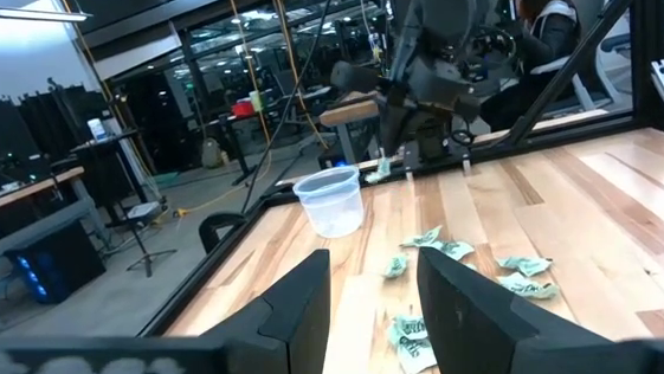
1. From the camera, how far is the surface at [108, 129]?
Somewhere near 3.690 metres.
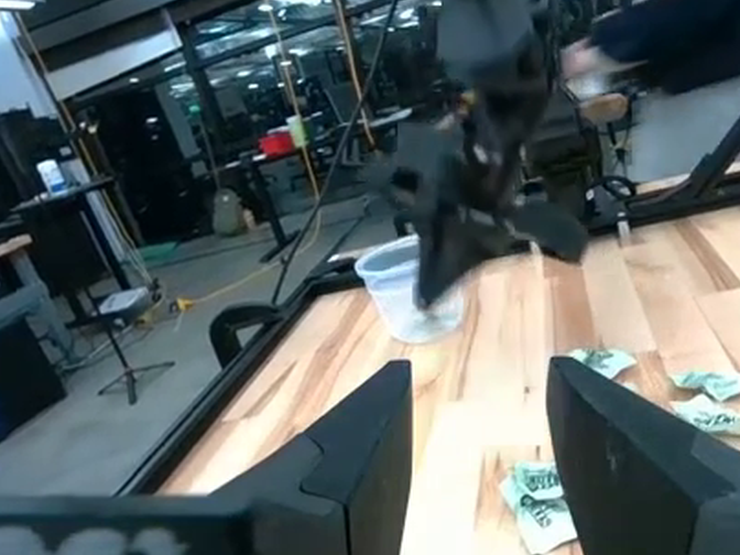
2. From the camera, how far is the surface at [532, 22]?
Somewhere near 0.361 metres.
